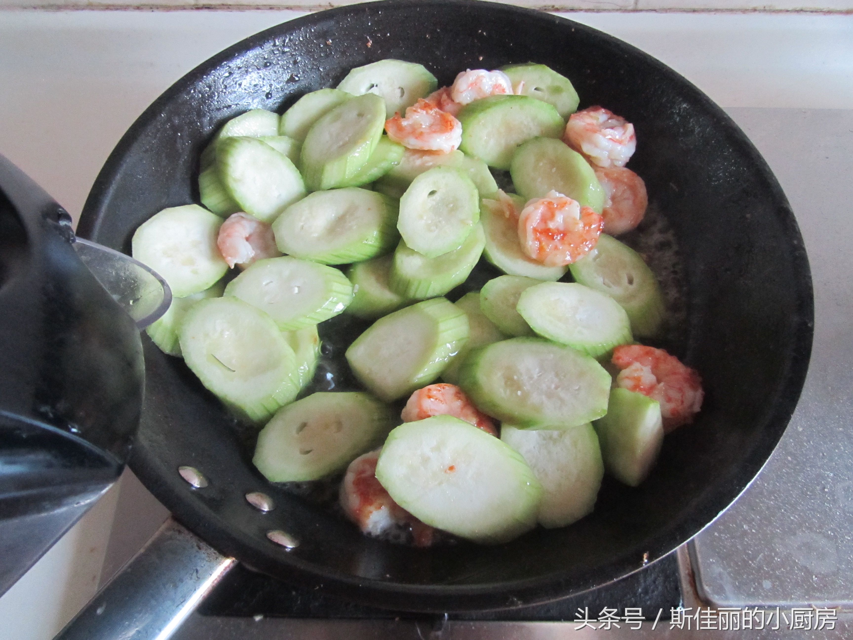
How far does the peeled shrimp near x=377, y=503 lie from the point of view of this shot? Measure in cm. Reply in plain English.
Answer:
Roughly 32.2 centimetres from the viewpoint.
Find the depth of the surface at x=523, y=124. Measure in cm. Reply in plain English.
Answer:
I'd estimate 40.8 centimetres.
Along the camera's optical axis, how much farther is the surface at x=623, y=78 than the sliced zucchini near x=460, y=479? Measure in cm. Reply in plain English.
Answer:
About 9.7 centimetres further away.
